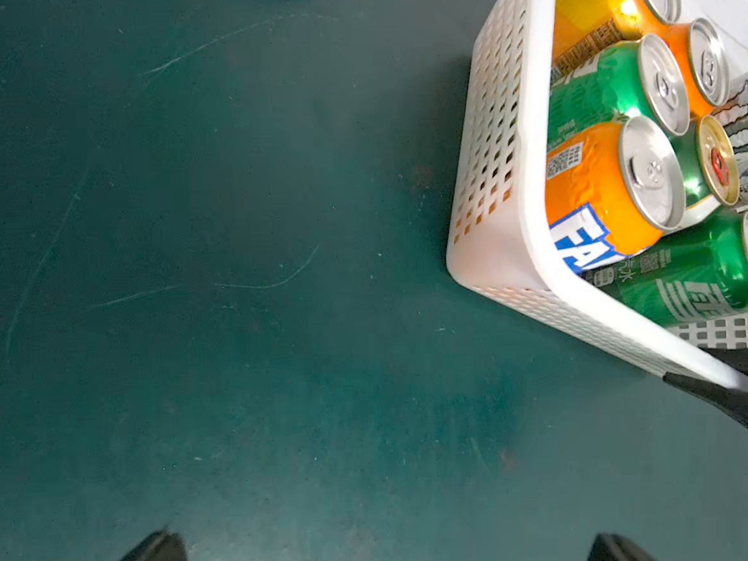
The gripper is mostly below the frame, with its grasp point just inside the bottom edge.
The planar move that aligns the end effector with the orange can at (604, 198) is 11 cm right and 4 cm up.
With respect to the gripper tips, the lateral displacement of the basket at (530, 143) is 6 cm right.
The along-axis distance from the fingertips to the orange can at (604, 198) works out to 15 cm.
